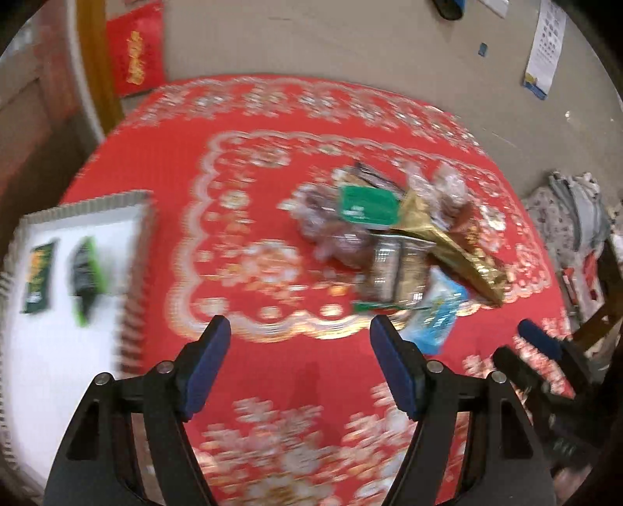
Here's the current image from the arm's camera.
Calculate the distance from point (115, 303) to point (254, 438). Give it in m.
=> 0.159 metres.
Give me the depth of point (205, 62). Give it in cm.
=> 41.9 centimetres.
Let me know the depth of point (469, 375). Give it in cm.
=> 16.9 centimetres.
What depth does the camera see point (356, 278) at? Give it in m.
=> 0.210 metres.
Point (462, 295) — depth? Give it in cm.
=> 18.9 centimetres.
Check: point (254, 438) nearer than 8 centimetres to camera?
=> No.
